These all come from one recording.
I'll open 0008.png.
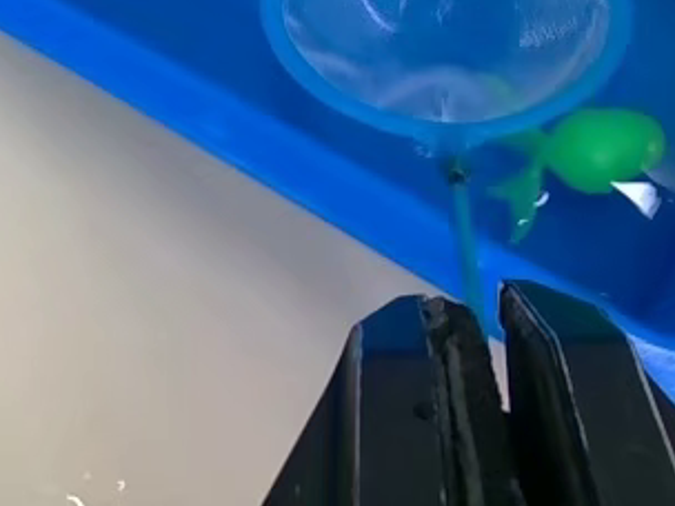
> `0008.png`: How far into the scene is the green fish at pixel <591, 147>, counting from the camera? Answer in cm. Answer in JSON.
{"estimate_cm": 18.8}
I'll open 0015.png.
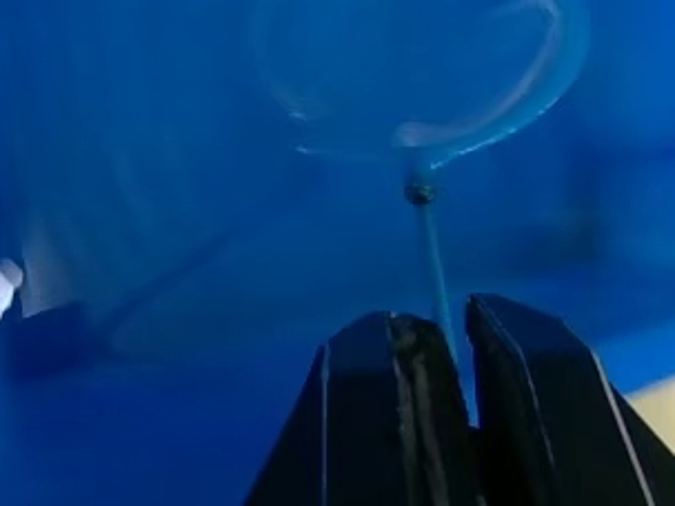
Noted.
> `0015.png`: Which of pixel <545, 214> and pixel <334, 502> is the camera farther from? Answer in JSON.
{"estimate": "pixel <545, 214>"}
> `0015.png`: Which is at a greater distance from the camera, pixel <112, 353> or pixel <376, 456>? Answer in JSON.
{"estimate": "pixel <112, 353>"}
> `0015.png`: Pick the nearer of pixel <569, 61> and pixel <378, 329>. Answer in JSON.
{"estimate": "pixel <378, 329>"}
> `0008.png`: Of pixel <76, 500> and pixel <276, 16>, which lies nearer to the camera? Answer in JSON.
{"estimate": "pixel <276, 16>"}
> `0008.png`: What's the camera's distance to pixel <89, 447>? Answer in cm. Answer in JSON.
{"estimate_cm": 22.3}
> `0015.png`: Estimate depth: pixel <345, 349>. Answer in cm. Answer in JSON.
{"estimate_cm": 7.9}
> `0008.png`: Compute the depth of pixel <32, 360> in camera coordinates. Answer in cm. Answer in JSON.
{"estimate_cm": 23.2}
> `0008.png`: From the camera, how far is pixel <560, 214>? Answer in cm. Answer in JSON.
{"estimate_cm": 19.6}
